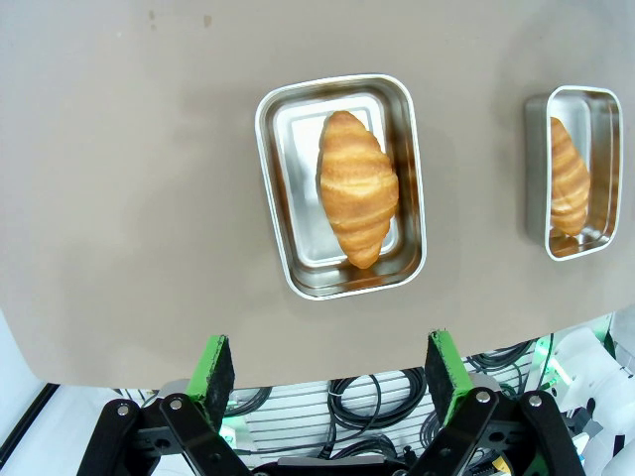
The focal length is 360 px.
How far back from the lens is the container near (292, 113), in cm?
approx. 31 cm
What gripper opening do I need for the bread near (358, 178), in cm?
approx. 7 cm
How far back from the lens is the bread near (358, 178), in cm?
approx. 29 cm
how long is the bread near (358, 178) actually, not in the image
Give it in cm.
approx. 14 cm
